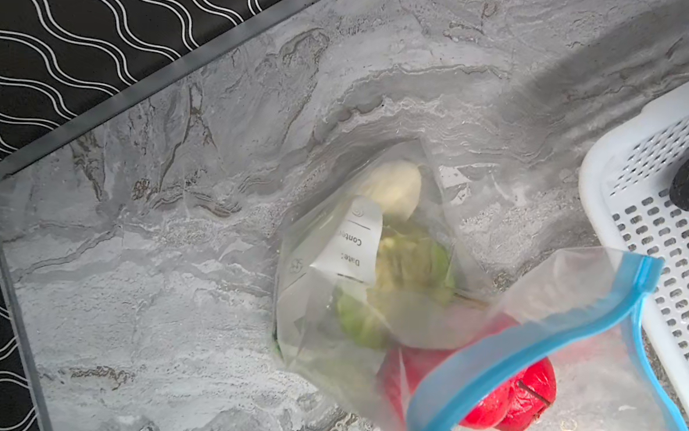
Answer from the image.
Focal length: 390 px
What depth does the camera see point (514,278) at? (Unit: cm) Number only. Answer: 33.1
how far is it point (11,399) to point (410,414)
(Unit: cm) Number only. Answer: 58.2
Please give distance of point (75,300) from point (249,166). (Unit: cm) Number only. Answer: 22.5
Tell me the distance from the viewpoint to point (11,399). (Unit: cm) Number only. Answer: 50.3
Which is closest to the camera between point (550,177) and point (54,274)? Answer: point (550,177)
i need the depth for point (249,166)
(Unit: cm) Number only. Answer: 43.1
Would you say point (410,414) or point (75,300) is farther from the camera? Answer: point (75,300)
